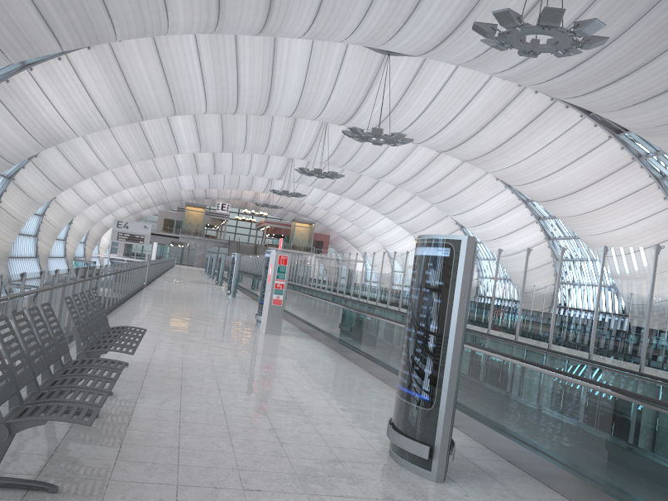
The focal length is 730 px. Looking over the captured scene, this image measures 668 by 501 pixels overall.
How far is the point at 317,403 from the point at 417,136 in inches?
1702

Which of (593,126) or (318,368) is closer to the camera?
(318,368)

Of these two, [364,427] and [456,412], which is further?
[456,412]

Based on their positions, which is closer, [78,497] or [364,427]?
[78,497]

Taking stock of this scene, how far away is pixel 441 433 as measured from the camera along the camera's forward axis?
18.0 ft

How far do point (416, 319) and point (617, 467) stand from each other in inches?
72.5

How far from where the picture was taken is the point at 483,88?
43.3 metres

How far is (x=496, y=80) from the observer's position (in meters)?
42.6

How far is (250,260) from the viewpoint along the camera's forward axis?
54.8m

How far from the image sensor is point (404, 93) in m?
44.5

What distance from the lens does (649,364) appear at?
734 cm

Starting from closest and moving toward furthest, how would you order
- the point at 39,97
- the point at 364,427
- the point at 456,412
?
the point at 364,427, the point at 456,412, the point at 39,97

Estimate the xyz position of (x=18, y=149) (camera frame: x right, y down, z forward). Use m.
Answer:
(-18.68, -6.00, 43.87)

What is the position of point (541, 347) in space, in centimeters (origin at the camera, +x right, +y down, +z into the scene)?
(257, 120, 899)

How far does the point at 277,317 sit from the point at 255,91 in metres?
30.9

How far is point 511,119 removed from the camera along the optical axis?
45.3 metres

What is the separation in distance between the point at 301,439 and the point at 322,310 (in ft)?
34.1

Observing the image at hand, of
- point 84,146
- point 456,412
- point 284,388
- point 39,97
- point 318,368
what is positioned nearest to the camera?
point 456,412

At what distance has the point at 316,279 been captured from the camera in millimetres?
26691

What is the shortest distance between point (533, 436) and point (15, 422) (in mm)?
4271

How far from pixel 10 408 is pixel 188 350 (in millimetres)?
7015

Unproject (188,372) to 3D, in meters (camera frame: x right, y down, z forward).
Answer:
(-1.83, 1.53, 9.22)

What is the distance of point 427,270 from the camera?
19.3ft
